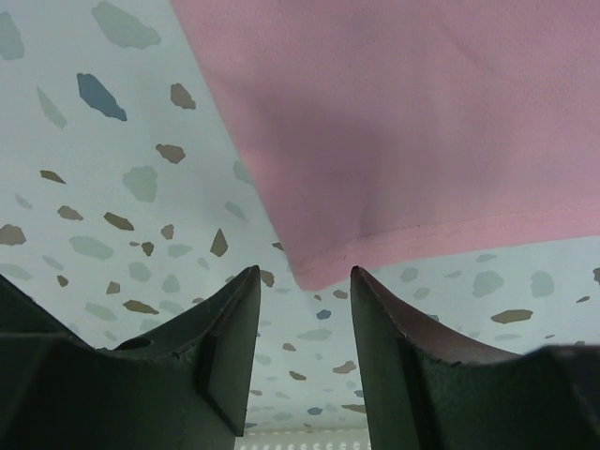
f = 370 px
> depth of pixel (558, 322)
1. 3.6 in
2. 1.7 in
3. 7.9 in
3. 7.9 in
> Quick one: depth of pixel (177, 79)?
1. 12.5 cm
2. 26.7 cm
1. 12.5 cm
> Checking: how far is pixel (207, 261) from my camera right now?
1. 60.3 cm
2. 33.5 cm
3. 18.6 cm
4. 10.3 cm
3. 18.6 cm
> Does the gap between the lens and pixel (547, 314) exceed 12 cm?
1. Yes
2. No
1. Yes
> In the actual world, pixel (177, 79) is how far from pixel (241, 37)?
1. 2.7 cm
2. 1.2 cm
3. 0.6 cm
1. 2.7 cm
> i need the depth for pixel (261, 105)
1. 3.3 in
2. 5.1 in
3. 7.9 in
2. 5.1 in
